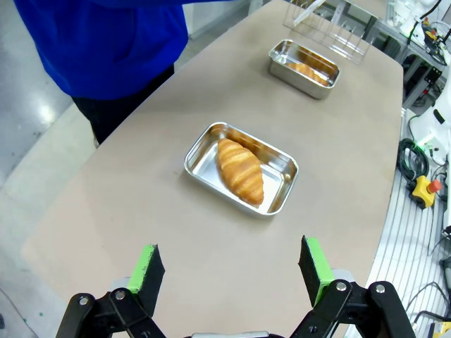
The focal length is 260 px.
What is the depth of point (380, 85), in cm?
70.1
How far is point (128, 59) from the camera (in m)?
0.453
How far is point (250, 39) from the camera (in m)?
0.704
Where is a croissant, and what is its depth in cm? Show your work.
Location: (240, 170)
Opposite edges: (220, 173), (260, 170)
Span in the image = sqrt((260 - 220)^2 + (173 - 170)^2) = 40 px
Real span: about 7.3 cm
Depth = focal length * real span / span in the image = 260 * 7.3 / 40 = 47.5 cm
